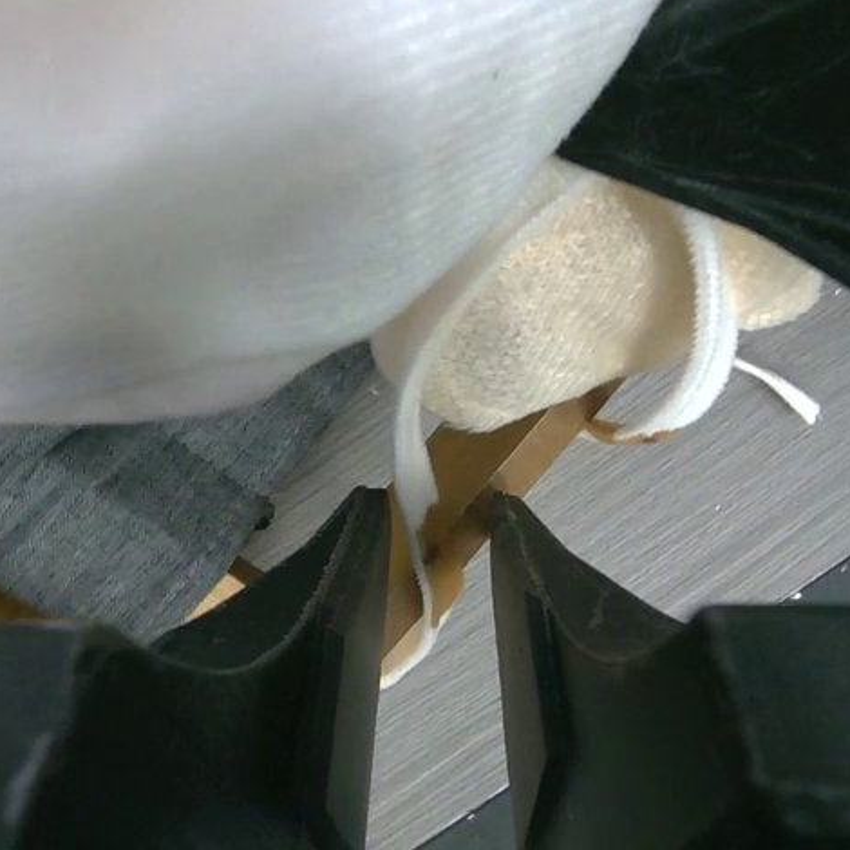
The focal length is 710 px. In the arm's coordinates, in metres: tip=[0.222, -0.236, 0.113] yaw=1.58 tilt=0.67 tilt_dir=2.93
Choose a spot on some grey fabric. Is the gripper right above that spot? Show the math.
Grey fabric: at (103, 523)
Where the gripper would land: (437, 505)
Gap right in the picture: about -0.072 m
Gap up in the picture: about -0.006 m
Picture right, in the arm's axes = (cos(yaw), sin(yaw)) = (cos(1.58), sin(1.58)) = (-0.009, 1.000)
Picture up, in the arm's axes = (-sin(yaw), cos(yaw)) = (-1.000, -0.009)
Move = gap right * picture right + gap up * picture up = -0.072 * (-0.009, 1.000) + (-0.006) * (-1.000, -0.009) = (0.007, -0.072) m
New position = tip + move = (0.222, -0.236) + (0.007, -0.072) = (0.229, -0.308) m
Length of the move = sqrt(0.007^2 + (-0.072)^2) = 0.072 m
Lined up (within 0.02 m)? 0.072 >= 0.02, so no
